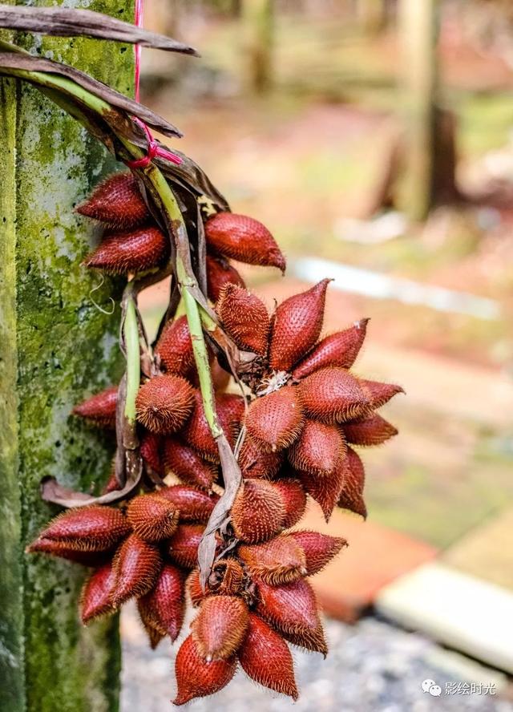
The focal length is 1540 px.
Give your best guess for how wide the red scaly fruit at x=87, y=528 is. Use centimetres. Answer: 2.9
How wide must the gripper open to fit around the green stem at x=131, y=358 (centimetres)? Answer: 0.7
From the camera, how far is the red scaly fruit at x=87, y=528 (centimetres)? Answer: 99.0
